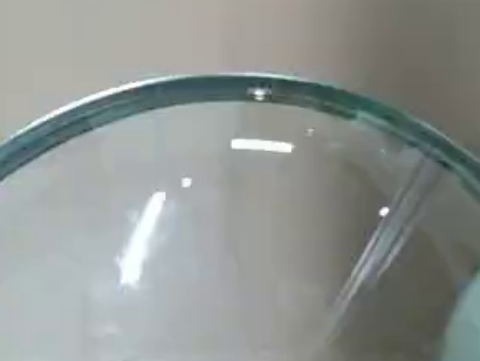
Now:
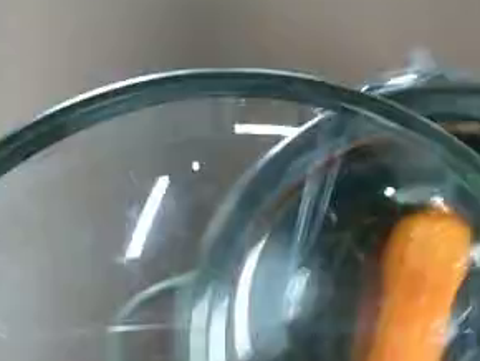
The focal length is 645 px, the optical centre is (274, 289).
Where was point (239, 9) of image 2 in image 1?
out of view
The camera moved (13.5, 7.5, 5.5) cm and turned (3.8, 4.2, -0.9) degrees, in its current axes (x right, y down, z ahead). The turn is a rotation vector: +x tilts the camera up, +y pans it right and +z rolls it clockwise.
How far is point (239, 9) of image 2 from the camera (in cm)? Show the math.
Match in image 1: out of view, so can't triangulate
Depth by eye ≈ 39.7 cm
